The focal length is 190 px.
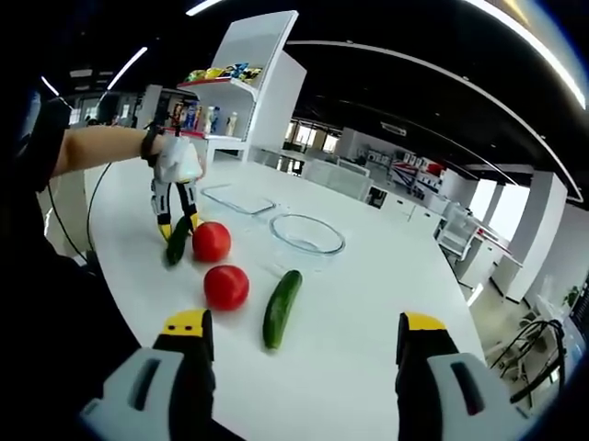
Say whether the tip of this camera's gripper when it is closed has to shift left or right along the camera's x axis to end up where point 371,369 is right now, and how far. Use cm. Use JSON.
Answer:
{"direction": "right", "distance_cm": 7.9}

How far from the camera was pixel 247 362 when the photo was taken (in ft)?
0.585

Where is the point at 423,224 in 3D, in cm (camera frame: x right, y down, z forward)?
(146.4, 4.0, 212.1)

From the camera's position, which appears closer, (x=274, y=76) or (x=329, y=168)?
(x=329, y=168)

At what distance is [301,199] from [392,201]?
1.761 m

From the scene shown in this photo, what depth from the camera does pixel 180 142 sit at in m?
0.236

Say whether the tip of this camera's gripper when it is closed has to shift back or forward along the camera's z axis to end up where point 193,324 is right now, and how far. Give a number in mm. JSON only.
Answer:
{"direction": "back", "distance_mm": 52}

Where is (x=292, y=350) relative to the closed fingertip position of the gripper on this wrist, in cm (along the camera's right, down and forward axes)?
(-3.1, 11.5, 8.6)

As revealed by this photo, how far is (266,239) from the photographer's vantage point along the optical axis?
455 millimetres

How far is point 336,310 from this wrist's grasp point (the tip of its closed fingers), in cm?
20.6

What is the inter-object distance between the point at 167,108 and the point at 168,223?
790.4 centimetres

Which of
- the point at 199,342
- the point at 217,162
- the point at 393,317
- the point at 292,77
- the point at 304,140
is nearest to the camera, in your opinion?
the point at 199,342

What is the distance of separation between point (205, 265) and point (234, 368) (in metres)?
0.195

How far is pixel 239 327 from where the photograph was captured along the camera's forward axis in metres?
0.223

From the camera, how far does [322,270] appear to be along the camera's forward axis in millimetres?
404

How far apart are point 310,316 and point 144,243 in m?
0.347

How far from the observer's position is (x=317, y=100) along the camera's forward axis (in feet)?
16.339

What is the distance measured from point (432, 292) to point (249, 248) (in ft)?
1.584

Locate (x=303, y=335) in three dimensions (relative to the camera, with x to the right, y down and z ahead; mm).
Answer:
(-5, 163, 241)

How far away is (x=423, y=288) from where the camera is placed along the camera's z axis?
0.430 m

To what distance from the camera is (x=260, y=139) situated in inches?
113.96

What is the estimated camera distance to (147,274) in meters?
0.231

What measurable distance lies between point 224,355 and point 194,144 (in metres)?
1.181

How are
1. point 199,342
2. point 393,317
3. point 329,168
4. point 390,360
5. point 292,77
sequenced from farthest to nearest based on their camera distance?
1. point 292,77
2. point 329,168
3. point 393,317
4. point 390,360
5. point 199,342

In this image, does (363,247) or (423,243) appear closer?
(363,247)

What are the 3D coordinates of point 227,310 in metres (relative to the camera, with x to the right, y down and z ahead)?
(-0.114, 0.129, 0.241)

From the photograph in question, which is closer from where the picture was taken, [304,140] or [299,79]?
[299,79]
